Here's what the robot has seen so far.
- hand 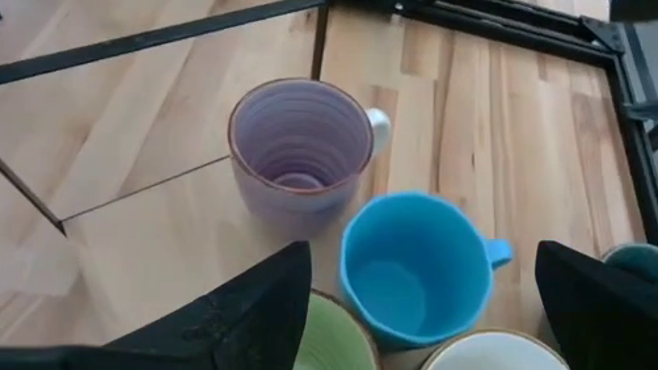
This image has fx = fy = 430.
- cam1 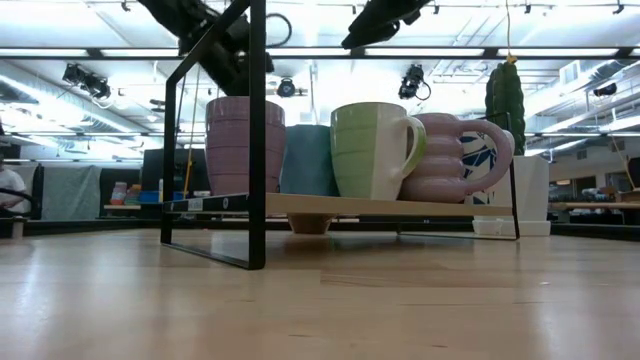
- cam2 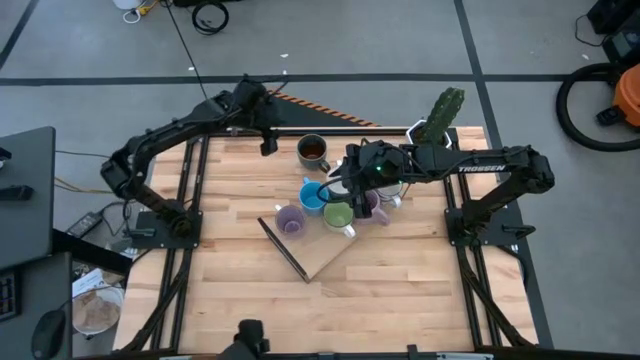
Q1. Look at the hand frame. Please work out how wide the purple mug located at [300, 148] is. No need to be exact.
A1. 9cm

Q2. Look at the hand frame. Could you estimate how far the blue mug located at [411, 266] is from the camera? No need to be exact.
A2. 32cm

